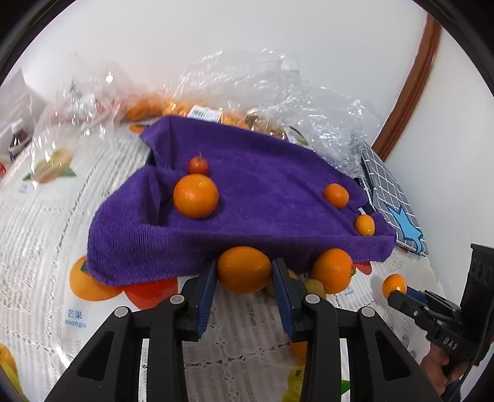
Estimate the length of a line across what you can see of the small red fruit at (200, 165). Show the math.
Physical size ≈ 2.3 cm
Opposite edges: (187, 164), (209, 166)
Size in pixels = sqrt((209 - 187)^2 + (166 - 164)^2) = 22 px
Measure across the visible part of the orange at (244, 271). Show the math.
Physical size ≈ 3.0 cm
Opposite edges: (244, 246), (244, 293)
Size in pixels = 293 - 246 = 47 px
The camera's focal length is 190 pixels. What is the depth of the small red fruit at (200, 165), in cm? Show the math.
Depth = focal length * physical size / size in pixels = 190 * 2.3 / 22 = 19.9 cm
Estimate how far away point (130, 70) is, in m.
0.265
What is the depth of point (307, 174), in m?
0.320
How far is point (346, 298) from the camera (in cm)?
16.6
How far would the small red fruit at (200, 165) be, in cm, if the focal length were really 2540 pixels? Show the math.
Depth = focal length * physical size / size in pixels = 2540 * 2.3 / 22 = 265.5 cm
